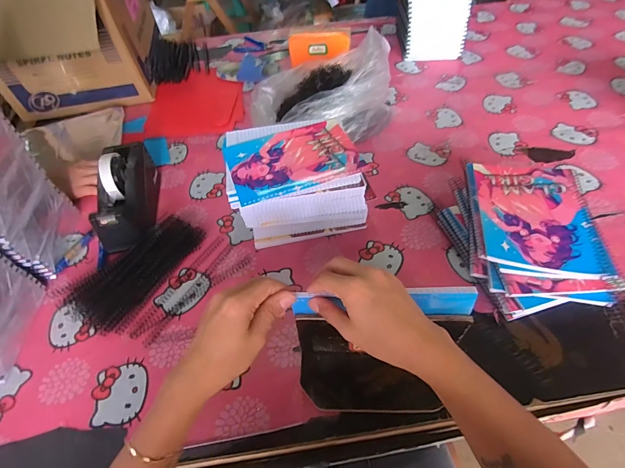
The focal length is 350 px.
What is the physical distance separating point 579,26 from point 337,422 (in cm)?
137.9

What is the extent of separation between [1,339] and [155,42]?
95.3 cm

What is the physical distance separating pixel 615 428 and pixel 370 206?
4.149ft

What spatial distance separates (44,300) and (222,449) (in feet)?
1.285

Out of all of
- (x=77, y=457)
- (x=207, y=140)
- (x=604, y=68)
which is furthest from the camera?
(x=604, y=68)

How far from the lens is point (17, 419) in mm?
465

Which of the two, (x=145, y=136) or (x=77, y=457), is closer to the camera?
(x=77, y=457)

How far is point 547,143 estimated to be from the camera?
2.456 feet

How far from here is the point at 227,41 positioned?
118.8cm

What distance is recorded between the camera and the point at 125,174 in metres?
0.636

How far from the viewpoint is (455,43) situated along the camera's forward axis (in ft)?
3.190

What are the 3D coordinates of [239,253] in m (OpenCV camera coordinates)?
(-0.127, 0.034, 0.609)

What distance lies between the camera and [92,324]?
0.536 m

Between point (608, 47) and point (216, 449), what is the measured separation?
4.475 ft

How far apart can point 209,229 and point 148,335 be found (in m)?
0.209

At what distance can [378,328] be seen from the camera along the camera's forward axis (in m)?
0.315

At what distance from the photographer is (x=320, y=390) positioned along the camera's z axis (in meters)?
0.453

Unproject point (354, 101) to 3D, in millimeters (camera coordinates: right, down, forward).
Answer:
(83, -265, 695)

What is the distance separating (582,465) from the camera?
319 mm

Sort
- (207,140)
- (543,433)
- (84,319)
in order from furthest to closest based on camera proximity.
(207,140)
(84,319)
(543,433)

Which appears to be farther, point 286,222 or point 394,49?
point 394,49

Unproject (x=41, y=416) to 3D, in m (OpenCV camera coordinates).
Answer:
(-0.359, 0.242, 0.462)

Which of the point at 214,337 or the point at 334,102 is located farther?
the point at 334,102
